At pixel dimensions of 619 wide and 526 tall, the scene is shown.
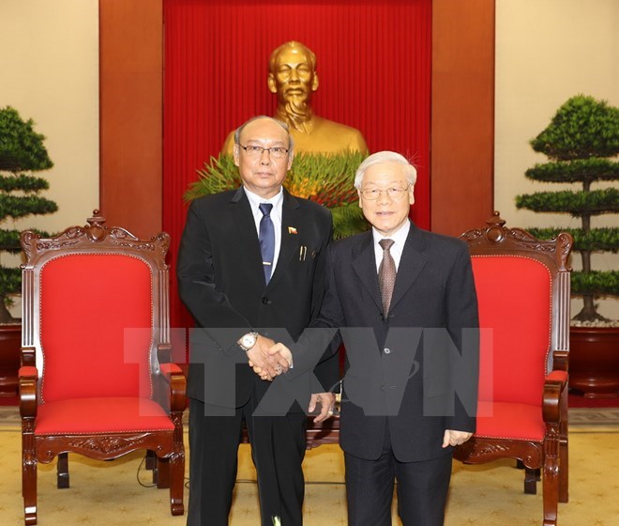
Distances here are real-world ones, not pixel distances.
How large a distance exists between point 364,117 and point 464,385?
4.05 metres

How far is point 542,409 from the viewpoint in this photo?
311cm

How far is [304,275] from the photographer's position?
7.98 feet

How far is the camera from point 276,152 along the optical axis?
2420mm

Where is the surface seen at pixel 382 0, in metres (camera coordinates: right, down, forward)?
(0.49, -1.75, 5.90)

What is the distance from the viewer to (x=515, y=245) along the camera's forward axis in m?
3.65

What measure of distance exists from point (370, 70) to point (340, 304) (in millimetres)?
3952

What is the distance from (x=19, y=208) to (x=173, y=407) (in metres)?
2.79

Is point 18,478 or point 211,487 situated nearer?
point 211,487

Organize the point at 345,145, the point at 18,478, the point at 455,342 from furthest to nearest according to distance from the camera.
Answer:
the point at 345,145 → the point at 18,478 → the point at 455,342

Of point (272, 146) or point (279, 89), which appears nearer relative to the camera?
point (272, 146)

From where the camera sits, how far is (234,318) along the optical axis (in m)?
2.32

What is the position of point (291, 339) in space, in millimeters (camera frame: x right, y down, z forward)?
(-50, 208, 2395)

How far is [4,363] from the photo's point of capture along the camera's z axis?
5.51 metres

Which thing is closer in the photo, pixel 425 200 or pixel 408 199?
pixel 408 199

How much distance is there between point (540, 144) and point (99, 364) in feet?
10.9

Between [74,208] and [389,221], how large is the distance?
419 cm

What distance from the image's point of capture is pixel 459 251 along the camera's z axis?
2164mm

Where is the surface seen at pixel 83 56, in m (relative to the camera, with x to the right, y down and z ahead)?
(-1.50, -1.37, 5.87)

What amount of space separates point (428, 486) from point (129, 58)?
14.3ft

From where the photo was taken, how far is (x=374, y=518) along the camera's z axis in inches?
83.7

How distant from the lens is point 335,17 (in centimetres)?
591

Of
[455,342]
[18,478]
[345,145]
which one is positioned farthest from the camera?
[345,145]
